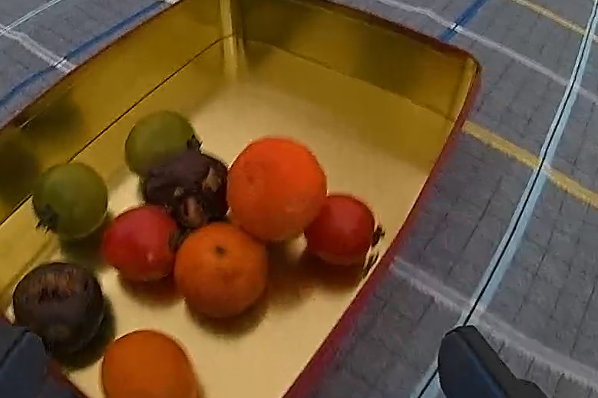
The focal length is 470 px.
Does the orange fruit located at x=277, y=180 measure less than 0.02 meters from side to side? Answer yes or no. No
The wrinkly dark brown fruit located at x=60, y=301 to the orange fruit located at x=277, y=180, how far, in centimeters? It comes to 9.6 centimeters.
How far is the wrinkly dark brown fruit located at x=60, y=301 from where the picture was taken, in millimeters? Roughly 172 millimeters from the viewpoint.
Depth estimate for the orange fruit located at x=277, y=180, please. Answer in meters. I'd estimate 0.171 meters.
